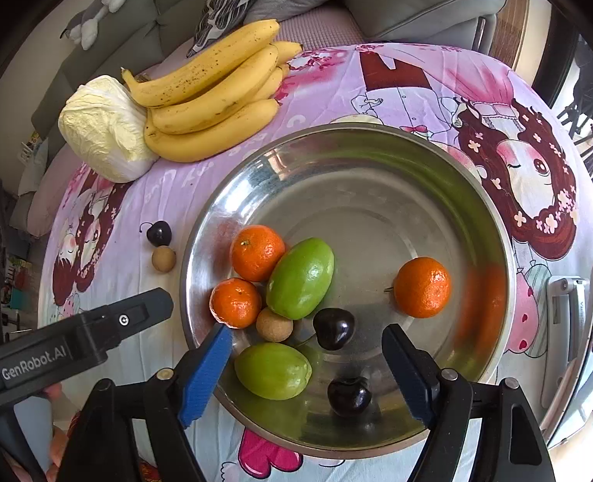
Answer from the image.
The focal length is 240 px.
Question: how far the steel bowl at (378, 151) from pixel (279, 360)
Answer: 0.168 metres

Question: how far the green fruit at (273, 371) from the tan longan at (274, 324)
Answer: 0.031 metres

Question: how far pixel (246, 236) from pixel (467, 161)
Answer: 0.195 metres

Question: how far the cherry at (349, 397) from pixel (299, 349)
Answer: 0.052 metres

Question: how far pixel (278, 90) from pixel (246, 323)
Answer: 0.283 metres

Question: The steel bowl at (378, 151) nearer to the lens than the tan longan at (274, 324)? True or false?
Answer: false

